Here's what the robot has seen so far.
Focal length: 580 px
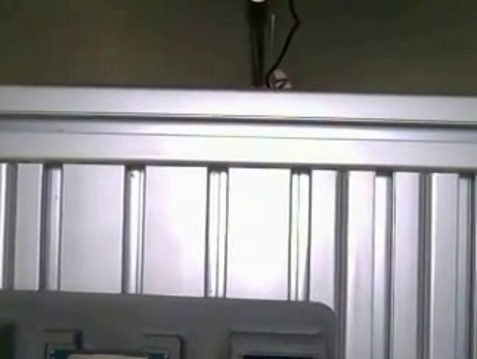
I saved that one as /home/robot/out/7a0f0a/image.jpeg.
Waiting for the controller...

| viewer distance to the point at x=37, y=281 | 10.8 inches. |
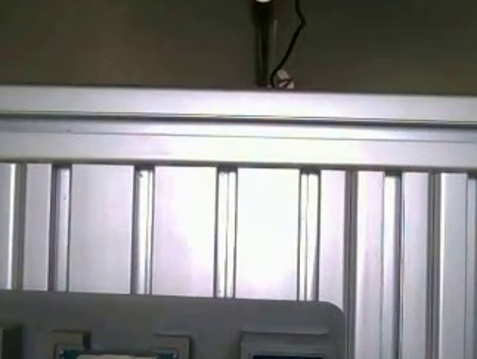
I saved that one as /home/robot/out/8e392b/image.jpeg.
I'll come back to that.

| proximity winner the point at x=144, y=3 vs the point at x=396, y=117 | The point at x=396, y=117. |
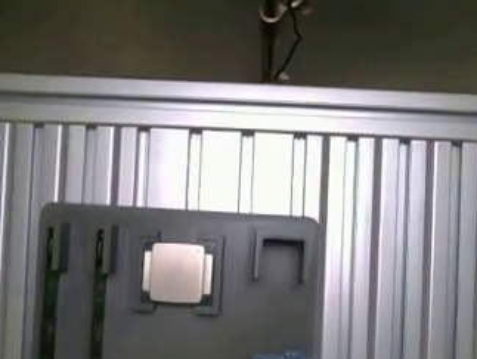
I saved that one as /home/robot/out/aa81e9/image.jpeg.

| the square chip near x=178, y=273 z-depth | 16.1 inches. |
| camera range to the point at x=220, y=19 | 52.1 inches. |
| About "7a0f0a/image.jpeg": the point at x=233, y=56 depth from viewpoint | 44.7 inches. |
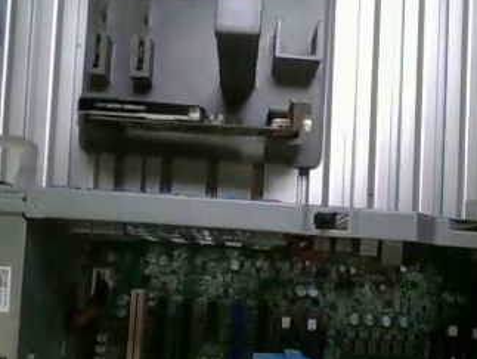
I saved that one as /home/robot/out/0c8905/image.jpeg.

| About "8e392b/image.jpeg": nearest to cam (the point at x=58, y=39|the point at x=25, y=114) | The point at x=25, y=114. |
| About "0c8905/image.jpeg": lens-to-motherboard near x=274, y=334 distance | 18.2 inches. |
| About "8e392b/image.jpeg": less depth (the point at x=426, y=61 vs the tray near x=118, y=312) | The tray near x=118, y=312. |
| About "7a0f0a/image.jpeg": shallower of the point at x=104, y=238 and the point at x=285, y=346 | The point at x=285, y=346. |
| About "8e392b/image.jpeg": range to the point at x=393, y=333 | 10.5 inches. |
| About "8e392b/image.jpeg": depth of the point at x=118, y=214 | 11.0 inches. |
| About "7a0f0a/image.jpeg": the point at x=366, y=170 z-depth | 11.1 inches. |
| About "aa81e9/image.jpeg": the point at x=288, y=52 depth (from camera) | 51.1 inches. |
